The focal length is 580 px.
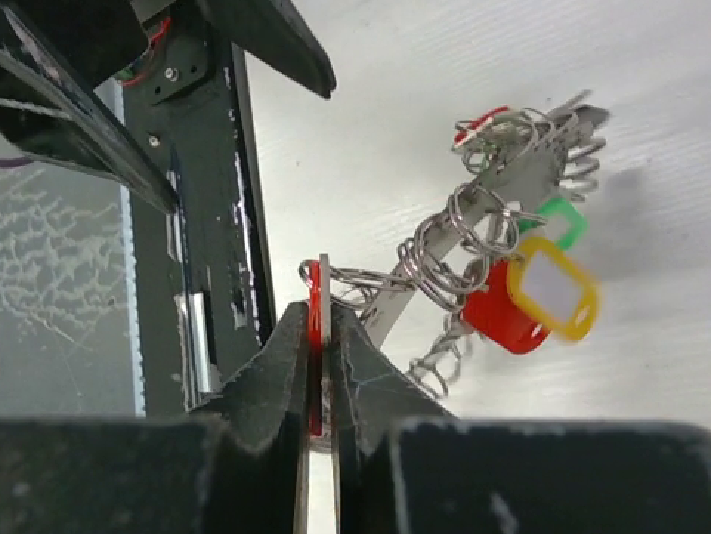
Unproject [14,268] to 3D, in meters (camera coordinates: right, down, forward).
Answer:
(-0.327, 0.001, 0.535)

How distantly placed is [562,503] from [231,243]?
0.378 metres

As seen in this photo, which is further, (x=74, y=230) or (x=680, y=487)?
(x=74, y=230)

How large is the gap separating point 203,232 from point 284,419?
0.352 meters

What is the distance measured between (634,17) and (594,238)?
0.358ft

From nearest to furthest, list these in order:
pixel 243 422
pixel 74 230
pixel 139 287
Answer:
pixel 243 422
pixel 139 287
pixel 74 230

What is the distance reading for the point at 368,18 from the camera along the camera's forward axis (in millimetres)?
358

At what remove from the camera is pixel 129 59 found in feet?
0.654

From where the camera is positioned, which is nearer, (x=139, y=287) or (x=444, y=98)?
(x=444, y=98)

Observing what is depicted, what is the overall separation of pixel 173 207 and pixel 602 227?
0.680 ft

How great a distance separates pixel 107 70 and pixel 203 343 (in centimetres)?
23.9

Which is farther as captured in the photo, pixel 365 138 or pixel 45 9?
pixel 365 138

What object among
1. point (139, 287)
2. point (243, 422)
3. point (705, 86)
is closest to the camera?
point (243, 422)

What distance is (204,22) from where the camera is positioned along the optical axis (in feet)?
1.387

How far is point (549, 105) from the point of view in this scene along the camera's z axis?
0.971ft

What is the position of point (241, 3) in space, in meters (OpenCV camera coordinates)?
(-0.034, -0.078, 0.166)

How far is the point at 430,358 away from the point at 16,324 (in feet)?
1.352

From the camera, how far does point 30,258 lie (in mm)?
522

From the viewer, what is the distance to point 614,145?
0.278m

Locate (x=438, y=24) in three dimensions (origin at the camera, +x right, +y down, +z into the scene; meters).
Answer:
(0.048, -0.141, 0.333)

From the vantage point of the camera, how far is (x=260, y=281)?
1.262 ft

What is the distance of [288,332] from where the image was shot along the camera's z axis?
117 millimetres

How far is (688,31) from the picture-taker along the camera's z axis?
266 mm
